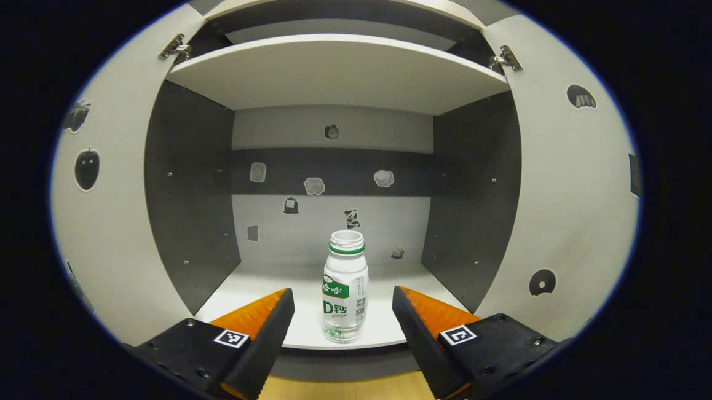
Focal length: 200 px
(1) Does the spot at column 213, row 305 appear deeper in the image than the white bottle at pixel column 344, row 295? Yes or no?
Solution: yes
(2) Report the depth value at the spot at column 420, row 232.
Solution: Its depth is about 49.0 cm.
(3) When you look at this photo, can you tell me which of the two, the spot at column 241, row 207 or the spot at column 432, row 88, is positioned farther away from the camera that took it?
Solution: The spot at column 241, row 207 sits farther back.
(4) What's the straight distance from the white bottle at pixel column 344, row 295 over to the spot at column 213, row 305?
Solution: It's about 27.9 cm.
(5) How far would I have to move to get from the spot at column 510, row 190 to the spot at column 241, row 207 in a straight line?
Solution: About 53.4 cm.
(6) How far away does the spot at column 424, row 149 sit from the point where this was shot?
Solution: I'd estimate 45.6 cm.
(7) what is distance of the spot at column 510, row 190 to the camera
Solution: I'd estimate 22.1 cm.
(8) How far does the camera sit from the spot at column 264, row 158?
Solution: It's roughly 40.4 cm from the lens.
